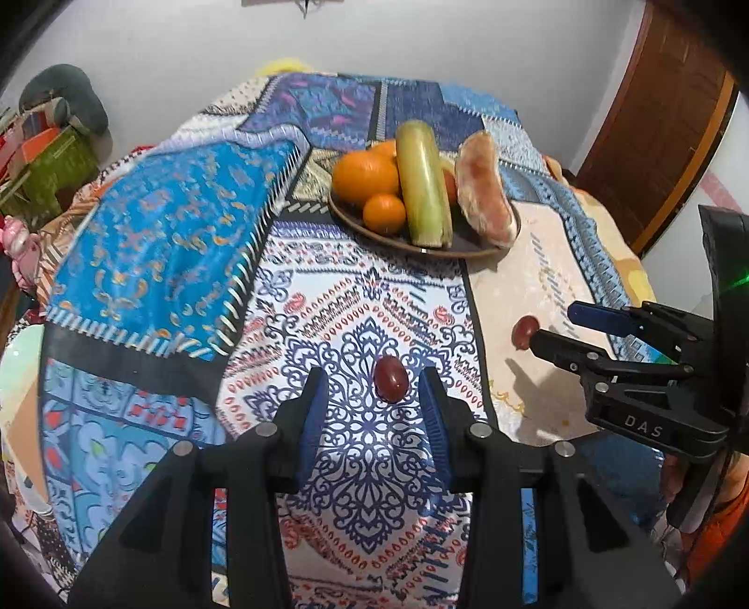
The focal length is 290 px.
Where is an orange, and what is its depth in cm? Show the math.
Location: (383, 214)
Endpoints: (362, 214), (406, 214)
Apparent span = 406 - 362 = 44 px
Real span ≈ 3.4 cm
Depth = focal length · real span / apparent span = 290 · 3.4 / 44 = 22.4 cm
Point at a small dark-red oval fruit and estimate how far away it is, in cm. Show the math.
Location: (391, 377)
Endpoints: (387, 355), (394, 403)
Apparent span = √((394 - 387)² + (403 - 355)²) = 49 px
Real span ≈ 2.9 cm
Depth = focal length · real span / apparent span = 290 · 2.9 / 49 = 17.2 cm
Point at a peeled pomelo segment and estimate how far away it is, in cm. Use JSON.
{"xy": [482, 199], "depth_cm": 22.1}
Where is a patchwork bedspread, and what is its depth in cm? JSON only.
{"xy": [211, 278], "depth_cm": 18.8}
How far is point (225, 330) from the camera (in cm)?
16.5
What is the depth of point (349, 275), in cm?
21.2
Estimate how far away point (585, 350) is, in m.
0.128
